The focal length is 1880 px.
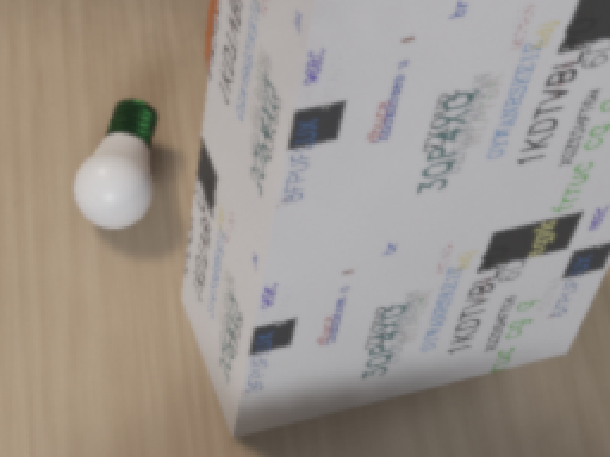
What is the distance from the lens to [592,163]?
0.387m

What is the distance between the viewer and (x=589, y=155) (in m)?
0.385

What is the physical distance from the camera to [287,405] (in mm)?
434

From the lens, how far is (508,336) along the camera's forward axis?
1.454 feet

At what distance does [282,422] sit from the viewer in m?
0.440

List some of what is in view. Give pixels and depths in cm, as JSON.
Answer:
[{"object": "bulb", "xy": [120, 167], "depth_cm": 45.5}, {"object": "box", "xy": [465, 27], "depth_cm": 33.1}]

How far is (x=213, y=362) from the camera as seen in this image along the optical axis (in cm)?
44.0

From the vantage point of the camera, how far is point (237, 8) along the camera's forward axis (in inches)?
13.98

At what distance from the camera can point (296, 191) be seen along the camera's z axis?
0.357m
